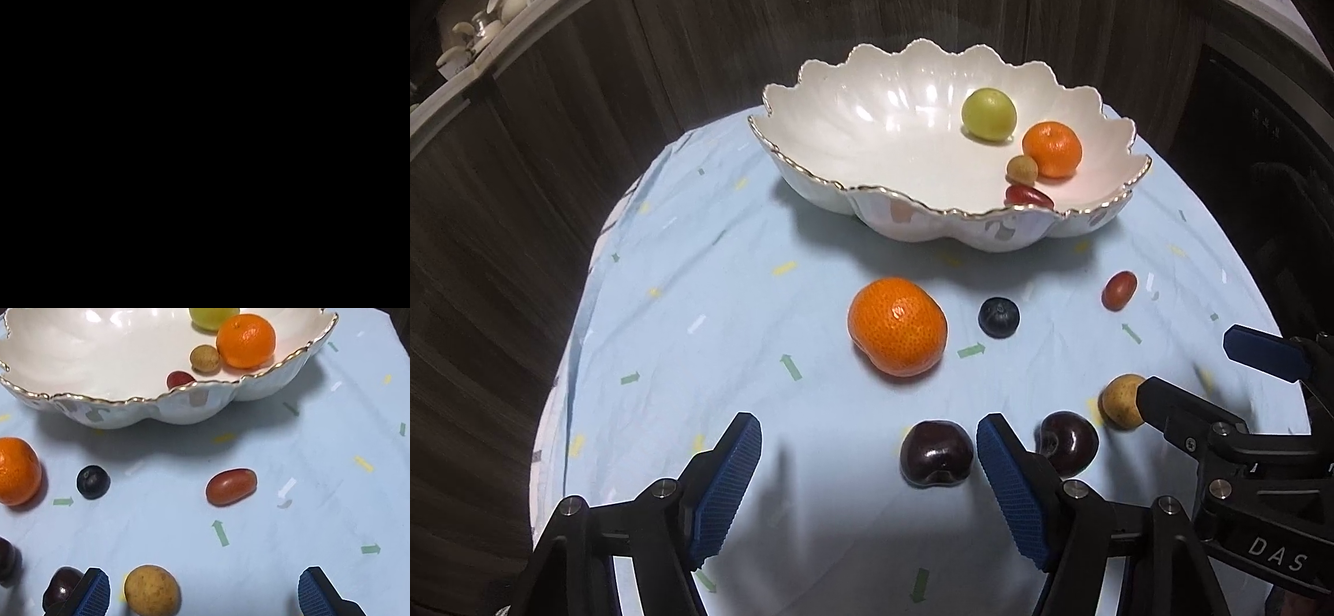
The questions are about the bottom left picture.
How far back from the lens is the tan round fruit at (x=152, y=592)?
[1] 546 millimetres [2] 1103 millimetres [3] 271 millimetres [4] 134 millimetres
[4] 134 millimetres
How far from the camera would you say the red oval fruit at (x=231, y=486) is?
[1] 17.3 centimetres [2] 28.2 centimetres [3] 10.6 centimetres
[1] 17.3 centimetres
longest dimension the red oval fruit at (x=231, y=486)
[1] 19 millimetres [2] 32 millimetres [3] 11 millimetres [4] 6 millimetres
[2] 32 millimetres
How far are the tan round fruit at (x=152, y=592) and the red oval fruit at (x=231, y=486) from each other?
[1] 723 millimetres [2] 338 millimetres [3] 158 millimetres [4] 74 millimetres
[4] 74 millimetres
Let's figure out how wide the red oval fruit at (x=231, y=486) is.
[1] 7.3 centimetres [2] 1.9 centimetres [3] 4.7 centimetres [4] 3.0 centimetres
[2] 1.9 centimetres
